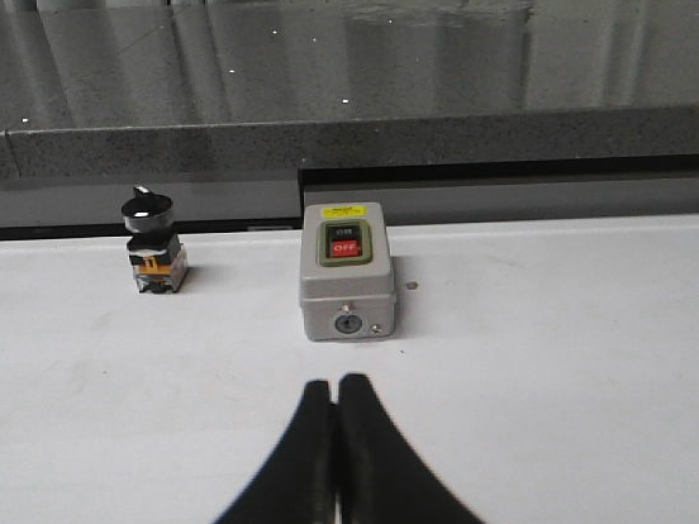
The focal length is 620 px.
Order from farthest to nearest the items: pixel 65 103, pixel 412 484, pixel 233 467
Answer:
pixel 65 103 → pixel 233 467 → pixel 412 484

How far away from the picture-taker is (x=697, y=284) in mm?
411

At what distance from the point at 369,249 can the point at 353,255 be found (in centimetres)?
1.1

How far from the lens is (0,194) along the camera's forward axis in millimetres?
503

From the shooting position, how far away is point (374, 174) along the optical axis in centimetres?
49.1

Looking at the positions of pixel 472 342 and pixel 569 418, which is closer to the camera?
pixel 569 418

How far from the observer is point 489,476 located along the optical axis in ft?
0.95

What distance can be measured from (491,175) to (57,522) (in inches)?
14.58

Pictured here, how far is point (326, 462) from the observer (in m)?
0.08

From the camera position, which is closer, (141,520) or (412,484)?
(412,484)

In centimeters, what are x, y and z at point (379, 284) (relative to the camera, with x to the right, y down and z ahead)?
(1.7, 1.3, 35.8)

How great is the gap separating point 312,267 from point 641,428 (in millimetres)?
192

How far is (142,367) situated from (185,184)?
17.3 cm

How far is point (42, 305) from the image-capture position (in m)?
0.43

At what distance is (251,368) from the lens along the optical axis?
14.32 inches

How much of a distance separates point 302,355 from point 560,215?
251 millimetres

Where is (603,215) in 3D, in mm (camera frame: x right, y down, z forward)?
(201, -37, 496)

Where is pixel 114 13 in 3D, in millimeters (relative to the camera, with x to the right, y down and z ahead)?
(-334, -353, 880)

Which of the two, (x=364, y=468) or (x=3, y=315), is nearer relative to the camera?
(x=364, y=468)

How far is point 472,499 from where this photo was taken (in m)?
0.28

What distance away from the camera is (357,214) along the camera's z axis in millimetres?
414

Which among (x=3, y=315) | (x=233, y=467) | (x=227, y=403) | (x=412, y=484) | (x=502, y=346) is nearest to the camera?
(x=412, y=484)

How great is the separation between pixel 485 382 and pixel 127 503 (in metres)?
0.19
